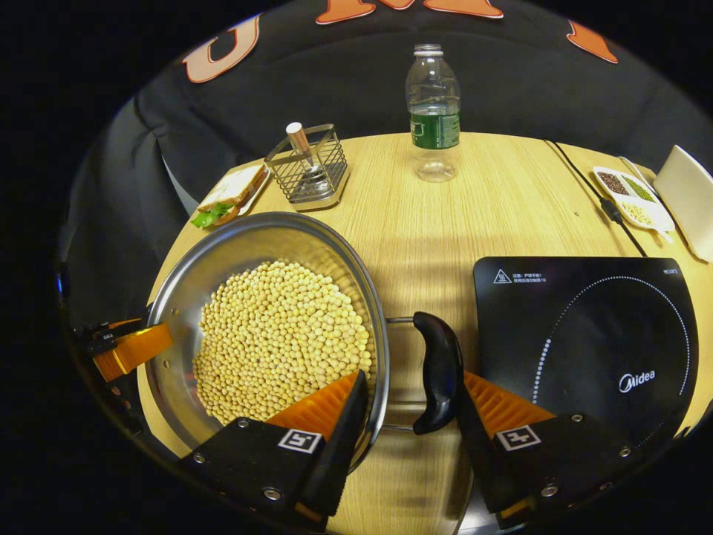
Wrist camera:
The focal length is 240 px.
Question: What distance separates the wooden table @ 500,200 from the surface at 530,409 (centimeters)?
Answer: My estimate is 27.3 centimeters.

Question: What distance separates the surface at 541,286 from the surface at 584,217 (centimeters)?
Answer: My estimate is 20.2 centimeters.

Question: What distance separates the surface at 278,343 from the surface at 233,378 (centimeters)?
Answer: My estimate is 7.0 centimeters.

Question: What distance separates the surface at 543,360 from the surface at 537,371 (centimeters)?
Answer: My estimate is 0.9 centimeters.

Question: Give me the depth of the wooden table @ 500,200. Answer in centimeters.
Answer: Roughly 25.1 centimeters from the viewpoint.

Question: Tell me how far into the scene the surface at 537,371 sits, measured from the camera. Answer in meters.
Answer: Close to 0.104 meters.

